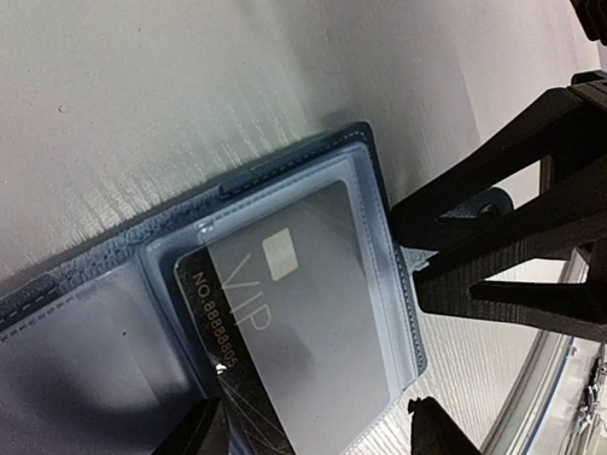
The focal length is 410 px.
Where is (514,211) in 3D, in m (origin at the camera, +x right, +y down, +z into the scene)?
(0.057, -0.004, 0.102)

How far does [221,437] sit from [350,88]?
0.351 feet

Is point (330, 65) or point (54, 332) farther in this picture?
point (330, 65)

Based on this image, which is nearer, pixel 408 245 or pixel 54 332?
pixel 54 332

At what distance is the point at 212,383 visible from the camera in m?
0.095

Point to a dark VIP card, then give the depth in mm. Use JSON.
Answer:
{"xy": [292, 325], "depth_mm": 110}

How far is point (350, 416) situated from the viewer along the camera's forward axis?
131 mm

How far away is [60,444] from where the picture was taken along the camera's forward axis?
0.071 metres

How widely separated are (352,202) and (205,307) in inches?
2.16

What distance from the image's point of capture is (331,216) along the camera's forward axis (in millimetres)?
117

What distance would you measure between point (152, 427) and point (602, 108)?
16.0 centimetres

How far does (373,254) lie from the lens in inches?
5.19

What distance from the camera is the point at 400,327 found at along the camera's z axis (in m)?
0.146

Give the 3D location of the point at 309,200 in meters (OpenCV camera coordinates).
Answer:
(0.002, -0.007, 0.111)

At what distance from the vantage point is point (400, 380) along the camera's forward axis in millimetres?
151

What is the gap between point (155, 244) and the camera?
0.083 m

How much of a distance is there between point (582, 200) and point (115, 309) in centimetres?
11.4

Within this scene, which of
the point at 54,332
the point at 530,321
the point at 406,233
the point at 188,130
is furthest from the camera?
the point at 406,233
